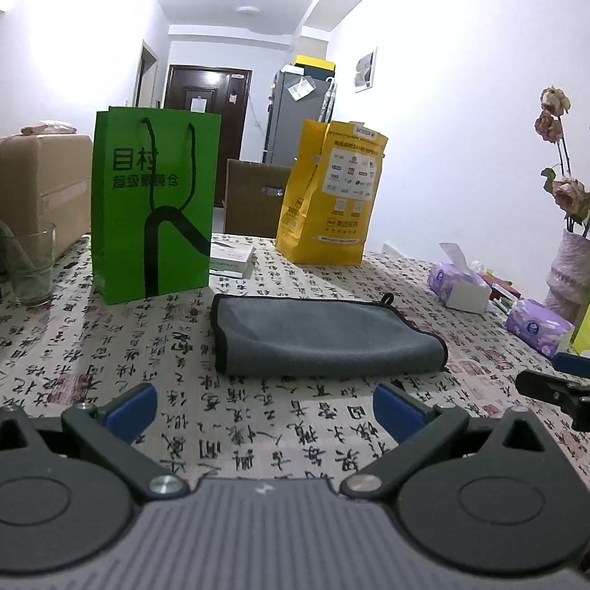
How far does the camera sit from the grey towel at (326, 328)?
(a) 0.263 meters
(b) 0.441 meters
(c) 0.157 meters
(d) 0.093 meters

(b)

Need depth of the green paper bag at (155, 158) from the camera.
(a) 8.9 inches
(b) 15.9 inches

(b)

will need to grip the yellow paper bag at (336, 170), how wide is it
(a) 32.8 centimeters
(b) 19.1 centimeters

(b)

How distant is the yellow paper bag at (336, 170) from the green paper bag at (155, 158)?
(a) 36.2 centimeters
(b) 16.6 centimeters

(a)

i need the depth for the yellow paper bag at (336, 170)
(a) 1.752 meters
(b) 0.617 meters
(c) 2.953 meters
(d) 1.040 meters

(b)

